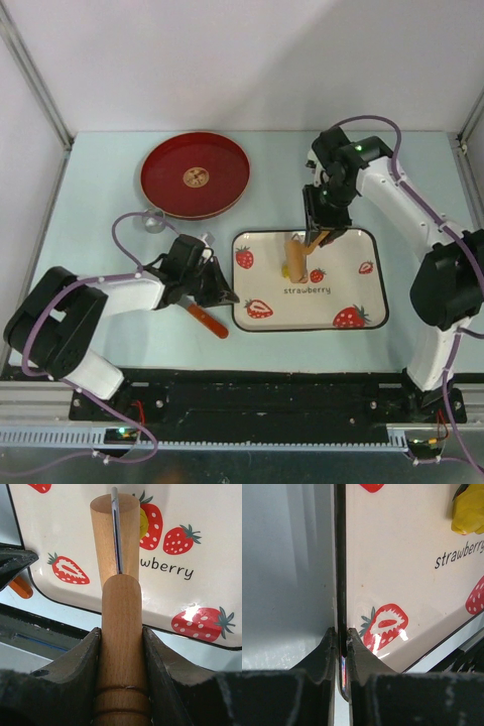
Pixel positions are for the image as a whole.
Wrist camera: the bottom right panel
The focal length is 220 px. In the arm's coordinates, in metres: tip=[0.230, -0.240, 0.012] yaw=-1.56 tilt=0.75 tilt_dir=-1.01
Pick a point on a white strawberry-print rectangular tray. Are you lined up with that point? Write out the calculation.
White strawberry-print rectangular tray: at (412, 584)
Where the gripper would land if it went straight down: (338, 629)
Offset right in the picture ≈ 0.079 m
Offset up in the picture ≈ 0.012 m
Picture right, in the arm's axes = (cos(yaw), sin(yaw)) = (cos(-1.56), sin(-1.56)) = (0.011, -1.000)
Picture up, in the arm's axes = (-sin(yaw), cos(yaw)) = (1.000, 0.011)
Move = offset right × picture right + offset up × picture up = 0.079 × (0.011, -1.000) + 0.012 × (1.000, 0.011) = (0.013, -0.079) m
Goal = tip + move = (0.230, -0.240) + (0.013, -0.079) = (0.243, -0.319) m
Length of the move = √(0.013² + (-0.079)²) = 0.080 m
Lined up (within 0.02 m)? 0.080 ≥ 0.02, so no
